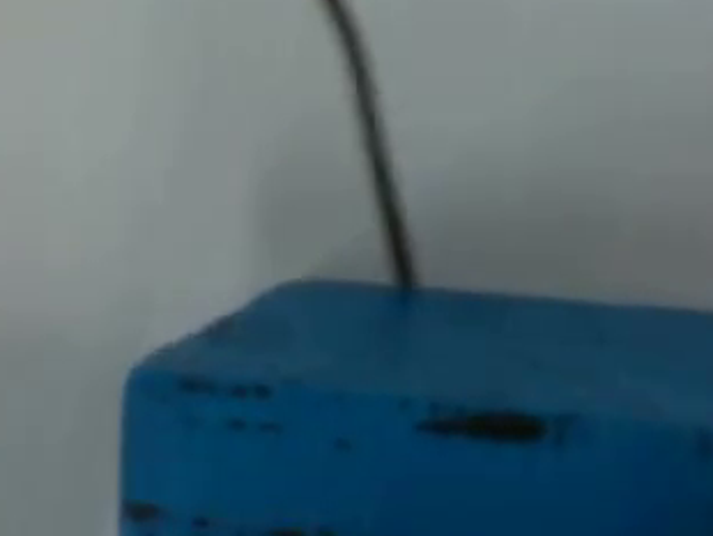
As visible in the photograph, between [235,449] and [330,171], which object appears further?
[330,171]

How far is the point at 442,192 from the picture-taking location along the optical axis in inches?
6.40

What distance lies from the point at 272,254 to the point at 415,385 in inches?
2.17

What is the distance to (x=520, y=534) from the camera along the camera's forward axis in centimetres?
11.1

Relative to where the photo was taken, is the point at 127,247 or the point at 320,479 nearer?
the point at 320,479

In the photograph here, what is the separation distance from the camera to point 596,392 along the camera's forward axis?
11.7 cm

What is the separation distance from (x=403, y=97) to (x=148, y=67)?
0.105 ft

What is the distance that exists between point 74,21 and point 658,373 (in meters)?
0.086

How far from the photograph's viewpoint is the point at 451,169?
0.162 meters

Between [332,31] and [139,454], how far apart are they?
64 mm

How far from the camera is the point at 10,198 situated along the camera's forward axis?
0.176 m

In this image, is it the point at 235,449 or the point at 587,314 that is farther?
the point at 587,314

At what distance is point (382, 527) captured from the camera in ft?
0.373

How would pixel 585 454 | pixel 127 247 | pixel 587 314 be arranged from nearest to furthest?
pixel 585 454 → pixel 587 314 → pixel 127 247

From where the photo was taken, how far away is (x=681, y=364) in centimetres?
13.0

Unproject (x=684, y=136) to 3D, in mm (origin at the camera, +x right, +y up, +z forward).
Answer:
(36, 15, 156)

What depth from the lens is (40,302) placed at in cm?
17.6

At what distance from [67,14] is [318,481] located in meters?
0.081

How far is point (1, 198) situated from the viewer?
0.578 ft

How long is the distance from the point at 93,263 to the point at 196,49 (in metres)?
0.030

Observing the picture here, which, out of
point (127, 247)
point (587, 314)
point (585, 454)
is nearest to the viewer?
point (585, 454)

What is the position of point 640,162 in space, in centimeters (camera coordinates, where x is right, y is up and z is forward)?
(3.2, 1.2, 15.7)

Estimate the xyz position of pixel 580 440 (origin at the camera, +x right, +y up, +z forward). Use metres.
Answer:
(0.017, -0.013, 0.109)
